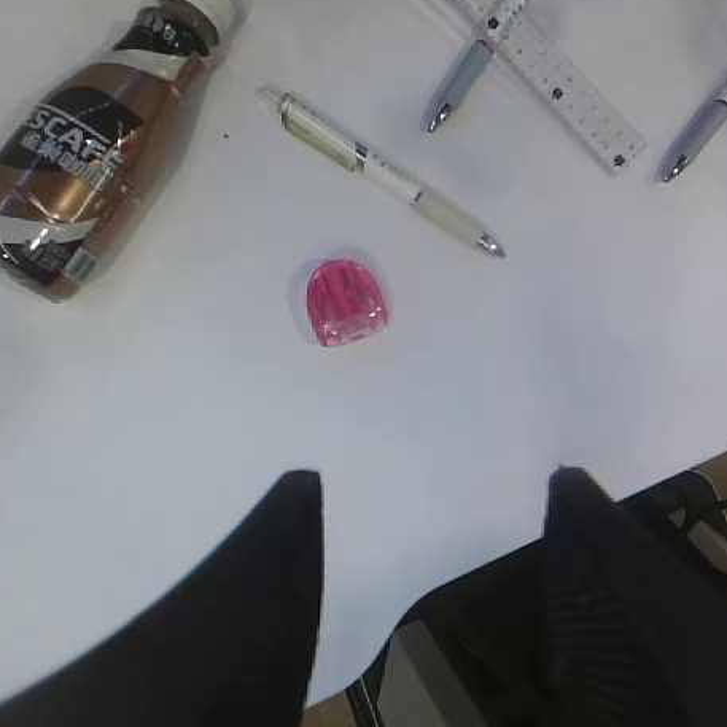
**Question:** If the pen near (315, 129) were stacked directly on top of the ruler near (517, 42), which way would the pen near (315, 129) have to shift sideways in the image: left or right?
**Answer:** Right

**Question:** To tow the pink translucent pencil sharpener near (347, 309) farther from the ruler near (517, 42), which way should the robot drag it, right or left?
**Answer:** Left

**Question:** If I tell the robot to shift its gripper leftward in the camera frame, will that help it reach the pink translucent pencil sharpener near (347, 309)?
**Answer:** Yes

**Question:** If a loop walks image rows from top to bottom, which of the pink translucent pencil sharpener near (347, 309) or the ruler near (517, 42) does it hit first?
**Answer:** The ruler

